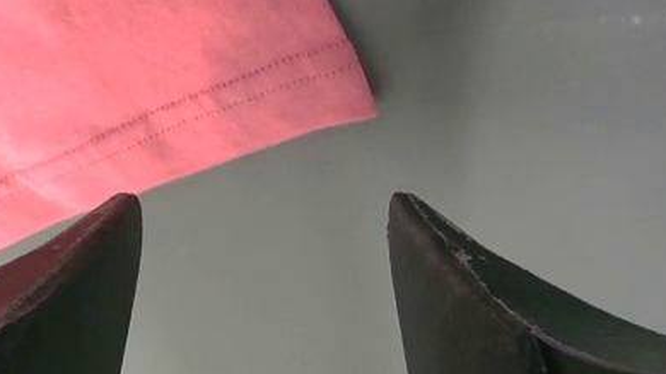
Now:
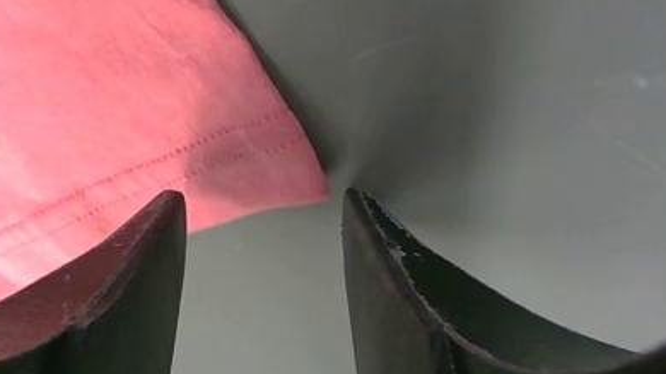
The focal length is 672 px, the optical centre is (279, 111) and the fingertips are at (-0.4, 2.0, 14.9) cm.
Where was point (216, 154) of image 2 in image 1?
[277, 79]
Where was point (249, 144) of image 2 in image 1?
[310, 69]
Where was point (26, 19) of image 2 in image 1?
out of view
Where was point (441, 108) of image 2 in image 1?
[477, 38]
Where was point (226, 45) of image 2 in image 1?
out of view
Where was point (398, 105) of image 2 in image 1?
[442, 35]
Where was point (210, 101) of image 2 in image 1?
[279, 31]
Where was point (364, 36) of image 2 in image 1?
out of view
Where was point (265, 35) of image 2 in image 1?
out of view
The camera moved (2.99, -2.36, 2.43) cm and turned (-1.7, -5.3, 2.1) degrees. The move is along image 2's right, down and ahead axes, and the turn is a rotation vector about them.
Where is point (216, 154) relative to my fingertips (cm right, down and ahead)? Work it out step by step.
Match in image 1: (277, 79)
Lens distortion: small
Without the rotation = (277, 79) rotated by (1.7, 5.3, -2.1) degrees = (338, 58)
Shift in x = 338 - 216 = 122 px
Pixels from centre = 338 - 279 = 59 px
Depth = (focal length × move right - pixels from centre × move ahead) / shift = (672 × 2.99 - 59 × 2.43) / 122 = (2009.28 - 143.37) / 122 = 1865.91 / 122 = 15.3 cm
Right of the camera = (x - centre x) × depth / focal length = (216 - 279) × 15.3 / 672 = -1.4 cm
Down from the camera = (y - centre y) × depth / focal length = (154 - 111) × 15.3 / 672 = 1.0 cm
Offset = (right, down, depth) - fingertips = (-1.4, 1.0, 15.3) - (-0.4, 2.0, 14.9) = (-1.0, -1.0, 0.4) cm
Between the fingers? maybe
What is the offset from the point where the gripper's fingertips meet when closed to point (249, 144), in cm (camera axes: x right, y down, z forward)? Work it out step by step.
Match in image 1: (310, 69)
Lens distortion: small
Without the rotation = (310, 69) rotated by (1.7, 5.3, -2.1) degrees = (371, 46)
Shift in x = 371 - 249 = 122 px
Pixels from centre = 371 - 279 = 92 px
Depth = (focal length × move right - pixels from centre × move ahead) / shift = (672 × 2.99 - 92 × 2.43) / 122 = (2009.28 - 223.56) / 122 = 1785.72 / 122 = 14.6 cm
Right of the camera = (x - centre x) × depth / focal length = (249 - 279) × 14.6 / 672 = -0.7 cm
Down from the camera = (y - centre y) × depth / focal length = (144 - 111) × 14.6 / 672 = 0.7 cm
Offset = (right, down, depth) - fingertips = (-0.7, 0.7, 14.6) - (-0.4, 2.0, 14.9) = (-0.3, -1.3, -0.3) cm
Between the fingers? maybe
